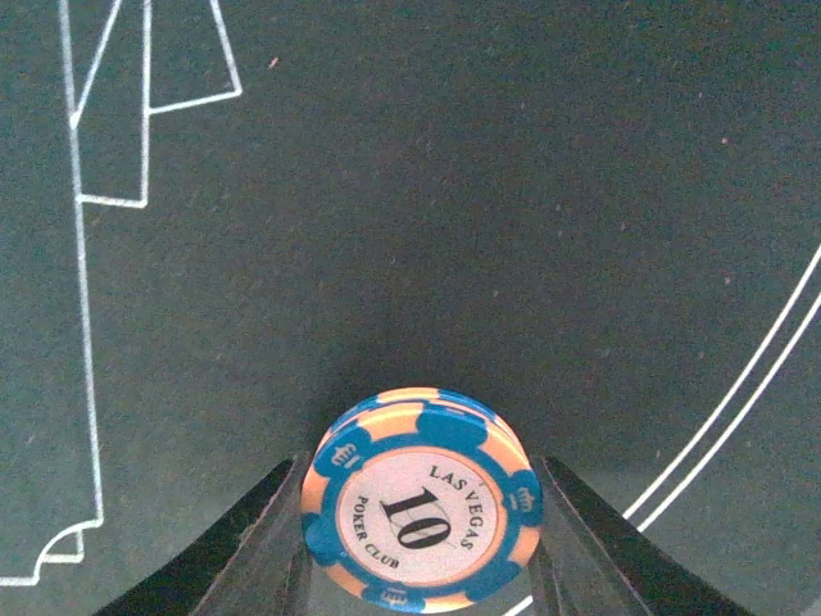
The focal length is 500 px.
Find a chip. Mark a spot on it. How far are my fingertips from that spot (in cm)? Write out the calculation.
Where the fingertips would meet: at (419, 484), depth ≈ 9.6 cm
Chip: at (423, 493), depth ≈ 7.9 cm
Forward = object depth - fingertip depth = 7.9 - 9.6 = -1.7 cm
Right of the fingertips ≈ 0.0 cm
Down from the fingertips ≈ -0.4 cm
Total distance = √(forward² + right² + down²) = √((-1.7)² + 0.0² + (-0.4)²) = 1.7 cm
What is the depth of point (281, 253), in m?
0.092
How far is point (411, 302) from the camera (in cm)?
9.6
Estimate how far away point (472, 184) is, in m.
0.092
